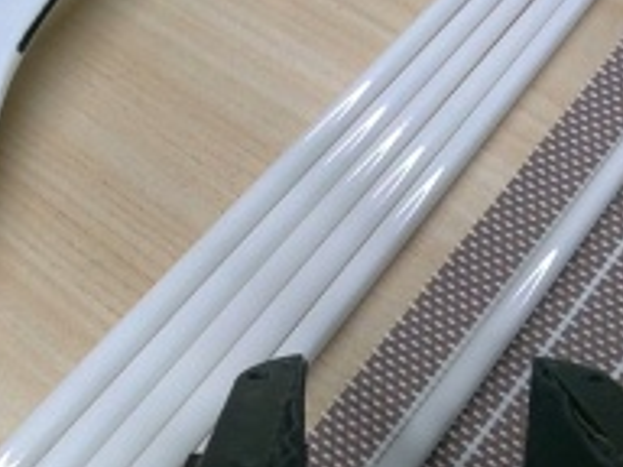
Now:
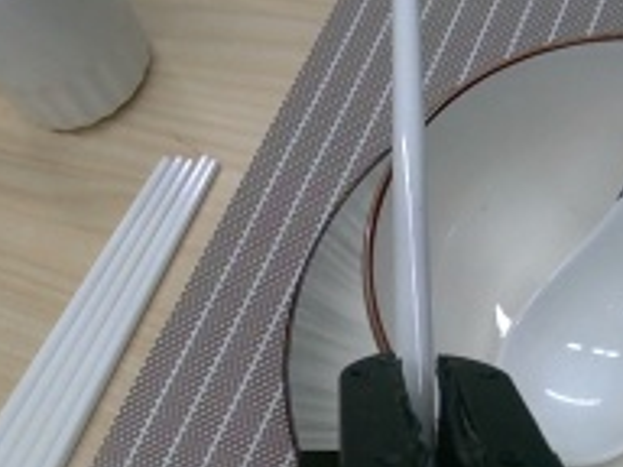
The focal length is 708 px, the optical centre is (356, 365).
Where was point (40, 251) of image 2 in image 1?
out of view
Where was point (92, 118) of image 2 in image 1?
out of view
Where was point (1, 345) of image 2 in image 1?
[254, 81]
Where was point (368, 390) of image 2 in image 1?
on the gripper
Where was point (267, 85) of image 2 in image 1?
out of view
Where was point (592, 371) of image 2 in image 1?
out of view
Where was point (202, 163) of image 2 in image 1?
out of view
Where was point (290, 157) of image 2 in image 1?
out of view
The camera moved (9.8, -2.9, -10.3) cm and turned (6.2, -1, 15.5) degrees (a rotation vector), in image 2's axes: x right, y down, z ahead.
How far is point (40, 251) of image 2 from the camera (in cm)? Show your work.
In image 1: out of view, so can't triangulate
Depth ≈ 27.0 cm
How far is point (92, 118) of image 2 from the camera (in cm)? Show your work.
In image 1: out of view, so can't triangulate
Depth ≈ 27.9 cm
